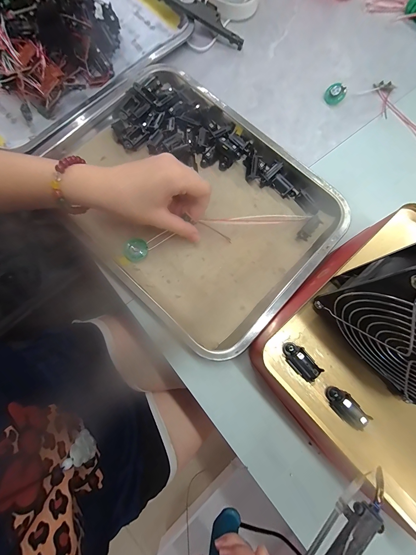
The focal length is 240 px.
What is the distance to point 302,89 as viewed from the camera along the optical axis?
1.208ft

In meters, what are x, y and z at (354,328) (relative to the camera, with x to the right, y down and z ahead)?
(0.120, 0.042, 0.201)

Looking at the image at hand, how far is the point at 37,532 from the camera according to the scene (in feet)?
0.638

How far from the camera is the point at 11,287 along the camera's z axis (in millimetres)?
626

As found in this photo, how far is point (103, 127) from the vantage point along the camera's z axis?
333 millimetres

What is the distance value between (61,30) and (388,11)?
50.8cm

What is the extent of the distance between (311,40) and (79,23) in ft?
1.133

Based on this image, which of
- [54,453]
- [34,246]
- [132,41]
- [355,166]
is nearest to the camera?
[54,453]

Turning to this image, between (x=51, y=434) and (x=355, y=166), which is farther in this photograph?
(x=355, y=166)

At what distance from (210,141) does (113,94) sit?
0.150m

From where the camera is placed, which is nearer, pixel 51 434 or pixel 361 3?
pixel 51 434

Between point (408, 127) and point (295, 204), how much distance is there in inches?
8.36

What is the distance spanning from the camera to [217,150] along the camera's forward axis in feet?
1.067

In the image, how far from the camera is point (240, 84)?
0.368 m

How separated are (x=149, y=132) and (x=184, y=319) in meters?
0.248

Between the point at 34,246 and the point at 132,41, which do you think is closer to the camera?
the point at 132,41

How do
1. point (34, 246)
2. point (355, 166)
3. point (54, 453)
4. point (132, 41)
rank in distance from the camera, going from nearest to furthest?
1. point (54, 453)
2. point (355, 166)
3. point (132, 41)
4. point (34, 246)

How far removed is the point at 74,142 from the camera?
1.060 feet

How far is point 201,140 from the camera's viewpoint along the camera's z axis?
32.4cm

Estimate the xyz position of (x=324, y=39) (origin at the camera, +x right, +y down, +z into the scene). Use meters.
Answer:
(0.186, -0.382, 0.393)

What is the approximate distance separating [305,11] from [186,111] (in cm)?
29.7

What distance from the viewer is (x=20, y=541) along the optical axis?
7.19 inches

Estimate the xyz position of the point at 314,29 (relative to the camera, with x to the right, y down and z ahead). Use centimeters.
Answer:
(17.4, -40.3, 39.8)
